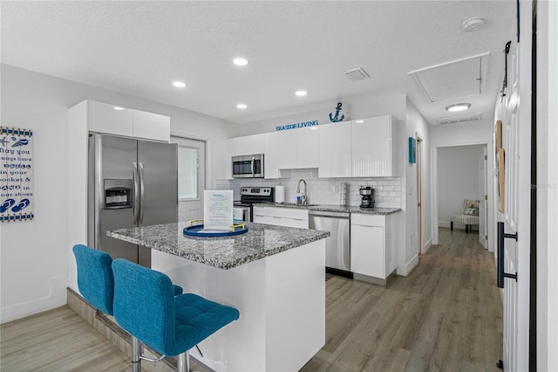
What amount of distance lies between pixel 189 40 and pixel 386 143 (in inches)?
103

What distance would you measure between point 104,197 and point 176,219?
2.84 feet

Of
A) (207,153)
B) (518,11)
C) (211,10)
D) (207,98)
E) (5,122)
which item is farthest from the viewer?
(207,153)

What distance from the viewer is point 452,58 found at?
8.77 ft

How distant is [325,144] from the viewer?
4215mm

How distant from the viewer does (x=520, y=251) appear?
105cm

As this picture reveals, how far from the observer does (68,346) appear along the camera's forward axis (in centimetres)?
233

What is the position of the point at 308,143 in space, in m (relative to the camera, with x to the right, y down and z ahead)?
(0.46, -0.67, 4.41)

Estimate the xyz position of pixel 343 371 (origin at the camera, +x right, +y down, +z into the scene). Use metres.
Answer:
(0.45, 1.29, 1.94)

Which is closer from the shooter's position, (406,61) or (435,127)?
(406,61)

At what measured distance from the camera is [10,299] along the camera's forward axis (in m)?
2.79

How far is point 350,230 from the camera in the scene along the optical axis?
3703 mm

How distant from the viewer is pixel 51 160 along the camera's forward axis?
306 centimetres

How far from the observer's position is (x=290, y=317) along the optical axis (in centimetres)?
170

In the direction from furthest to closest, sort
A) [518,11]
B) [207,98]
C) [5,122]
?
[207,98] → [5,122] → [518,11]

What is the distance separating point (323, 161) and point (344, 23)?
90.9 inches

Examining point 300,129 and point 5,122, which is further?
point 300,129

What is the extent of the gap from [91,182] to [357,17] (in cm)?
295

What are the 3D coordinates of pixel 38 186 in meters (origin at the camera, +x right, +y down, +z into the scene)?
(-2.57, 0.00, 2.97)

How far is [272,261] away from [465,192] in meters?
8.29

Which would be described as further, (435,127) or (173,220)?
(435,127)

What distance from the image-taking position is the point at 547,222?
0.61 m

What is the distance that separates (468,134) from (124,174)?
19.8 feet
